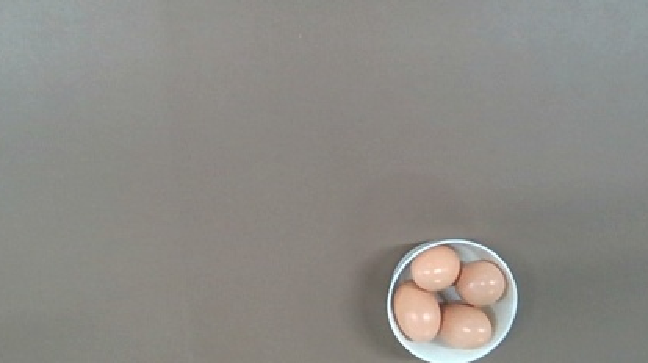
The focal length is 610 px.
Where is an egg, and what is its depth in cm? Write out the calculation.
Pixel: (417, 307)
Edges: (417, 287), (417, 340)
Span in pixels = 340 − 287 = 53 px
Physical span ≈ 4.8 cm
Distance from the camera = focal length × physical span ÷ span in pixels = 610 × 4.8 ÷ 53 = 55.2 cm
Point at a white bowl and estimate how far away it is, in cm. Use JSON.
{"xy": [501, 312], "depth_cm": 55.1}
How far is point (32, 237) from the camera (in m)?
0.581
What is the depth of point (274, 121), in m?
0.568
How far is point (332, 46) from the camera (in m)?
0.560
